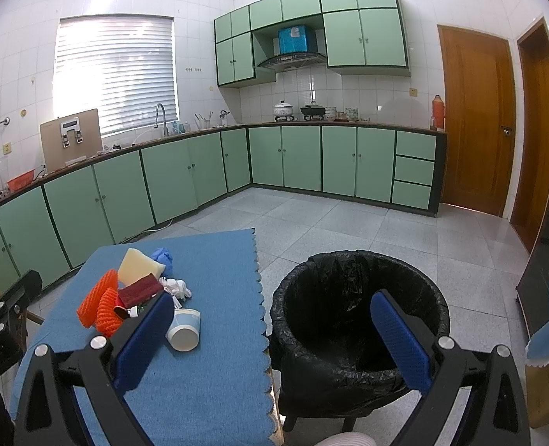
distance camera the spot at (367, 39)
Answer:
~157 cm
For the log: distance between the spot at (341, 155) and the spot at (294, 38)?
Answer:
~146 cm
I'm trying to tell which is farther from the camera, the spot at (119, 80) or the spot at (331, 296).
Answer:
The spot at (119, 80)
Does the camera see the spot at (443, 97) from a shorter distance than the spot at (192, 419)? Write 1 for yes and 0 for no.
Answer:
0
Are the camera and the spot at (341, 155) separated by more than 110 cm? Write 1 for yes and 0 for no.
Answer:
1
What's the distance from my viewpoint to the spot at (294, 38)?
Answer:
~205 cm
